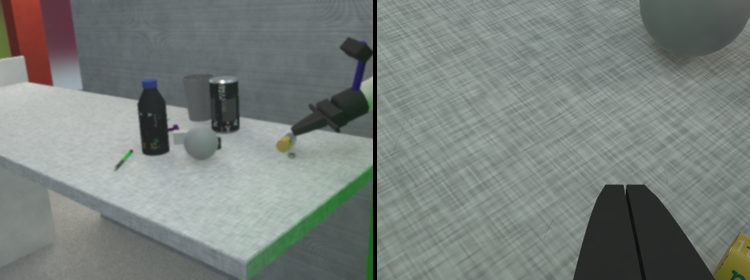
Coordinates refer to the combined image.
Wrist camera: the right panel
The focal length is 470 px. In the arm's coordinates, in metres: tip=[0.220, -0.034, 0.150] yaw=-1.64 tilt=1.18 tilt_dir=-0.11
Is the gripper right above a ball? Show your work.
Ball: pixel (696, 8)
Spot straight below the gripper: (600, 273)
Offset right in the picture: about 0.051 m
Offset up in the picture: about 0.132 m
Picture right, in the arm's axes = (cos(yaw), sin(yaw)) = (cos(-1.64), sin(-1.64)) = (-0.069, -0.998)
Picture up, in the arm's axes = (-sin(yaw), cos(yaw)) = (0.998, -0.069)
Move = offset right * picture right + offset up * picture up = 0.051 * (-0.069, -0.998) + 0.132 * (0.998, -0.069) = (0.128, -0.060) m
New position = tip + move = (0.220, -0.034) + (0.128, -0.060) = (0.348, -0.094) m
Length of the move = sqrt(0.128^2 + (-0.060)^2) = 0.141 m
Lined up (within 0.02 m)? 0.141 >= 0.02, so no
